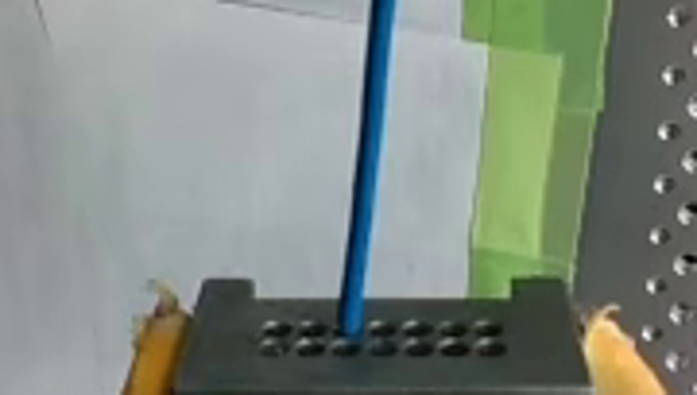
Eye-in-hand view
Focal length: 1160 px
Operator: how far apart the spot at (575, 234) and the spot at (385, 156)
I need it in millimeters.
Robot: 78 mm
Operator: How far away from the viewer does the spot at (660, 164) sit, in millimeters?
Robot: 406 mm
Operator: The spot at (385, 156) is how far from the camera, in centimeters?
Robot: 44.7 cm
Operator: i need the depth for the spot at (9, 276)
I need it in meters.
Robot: 0.564 m
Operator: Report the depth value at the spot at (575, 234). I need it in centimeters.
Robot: 42.8 cm
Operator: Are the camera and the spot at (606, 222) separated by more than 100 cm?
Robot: nope
